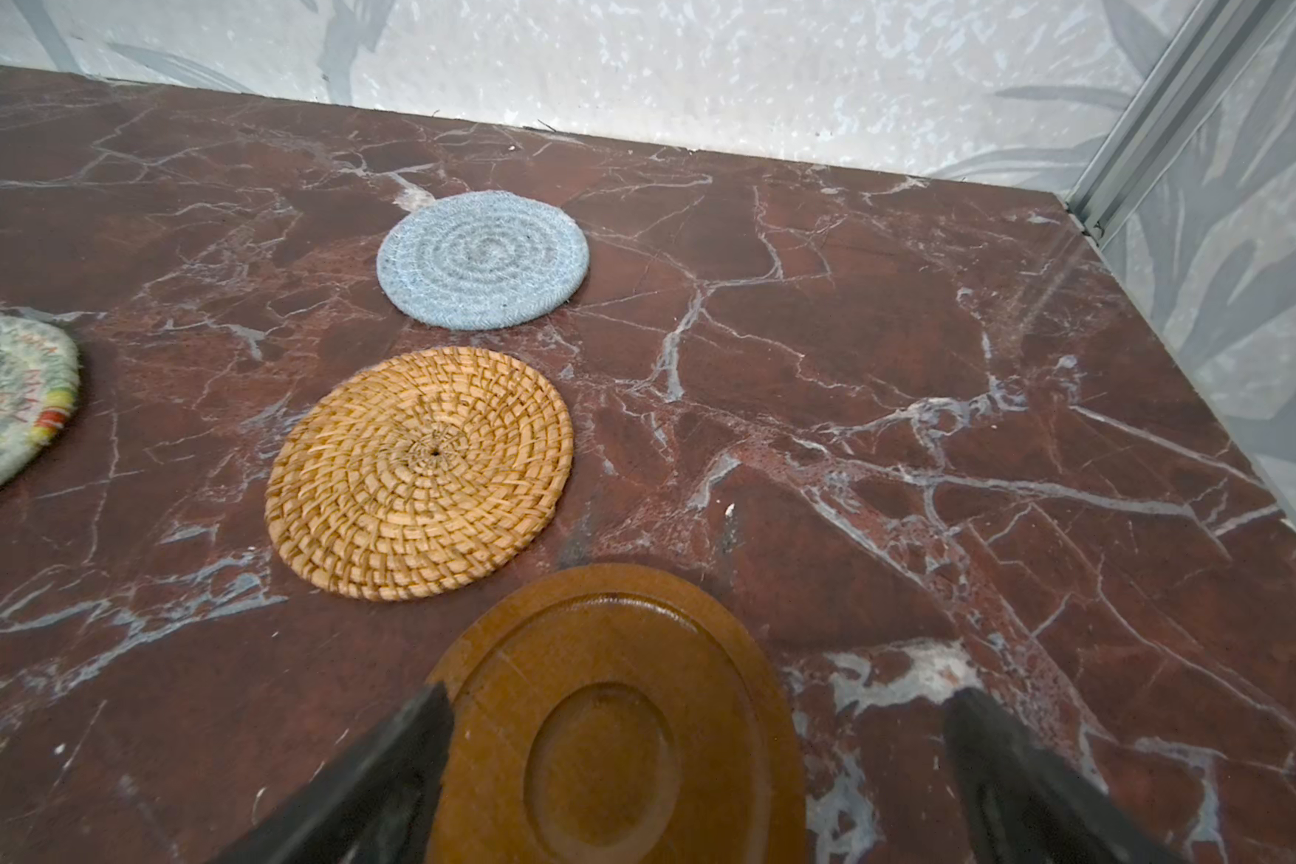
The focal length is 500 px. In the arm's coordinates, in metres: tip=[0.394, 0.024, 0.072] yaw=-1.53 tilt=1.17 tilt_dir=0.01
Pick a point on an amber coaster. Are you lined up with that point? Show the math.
Amber coaster: at (622, 751)
Where the gripper would land if it went straight down: (668, 761)
Error right in the image ≈ -0.013 m
Error up in the image ≈ 0.002 m
Image right, in the arm's axes = (cos(yaw), sin(yaw)) = (cos(-1.53), sin(-1.53)) = (0.041, -0.999)
Image up, in the arm's axes = (-sin(yaw), cos(yaw)) = (0.999, 0.041)
Move = error right · image right + error up · image up = -0.013 · (0.041, -0.999) + 0.002 · (0.999, 0.041) = (0.001, 0.013) m
New position = tip + move = (0.394, 0.024) + (0.001, 0.013) = (0.395, 0.037) m
Distance to move = √(0.001² + 0.013²) = 0.013 m
Lined up (within 0.02 m)? 0.013 < 0.02, so yes
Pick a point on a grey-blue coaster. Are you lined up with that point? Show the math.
Grey-blue coaster: at (484, 259)
Where the gripper would land if it went straight down: (668, 761)
Error right in the image ≈ -0.101 m
Error up in the image ≈ 0.208 m
Image right, in the arm's axes = (cos(yaw), sin(yaw)) = (cos(-1.53), sin(-1.53)) = (0.041, -0.999)
Image up, in the arm's axes = (-sin(yaw), cos(yaw)) = (0.999, 0.041)
Move = error right · image right + error up · image up = -0.101 · (0.041, -0.999) + 0.208 · (0.999, 0.041) = (0.204, 0.109) m
New position = tip + move = (0.394, 0.024) + (0.204, 0.109) = (0.598, 0.133) m
Distance to move = √(0.204² + 0.109²) = 0.231 m
Lined up (within 0.02 m)? 0.231 ≥ 0.02, so no
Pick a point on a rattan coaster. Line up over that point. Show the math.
Rattan coaster: at (421, 468)
Where the gripper would land if it went straight down: (668, 761)
Error right in the image ≈ -0.095 m
Error up in the image ≈ 0.087 m
Image right, in the arm's axes = (cos(yaw), sin(yaw)) = (cos(-1.53), sin(-1.53)) = (0.041, -0.999)
Image up, in the arm's axes = (-sin(yaw), cos(yaw)) = (0.999, 0.041)
Move = error right · image right + error up · image up = -0.095 · (0.041, -0.999) + 0.087 · (0.999, 0.041) = (0.083, 0.098) m
New position = tip + move = (0.394, 0.024) + (0.083, 0.098) = (0.477, 0.122) m
Distance to move = √(0.083² + 0.098²) = 0.128 m
Lined up before the move (within 0.02 m)? 0.128 ≥ 0.02, so no
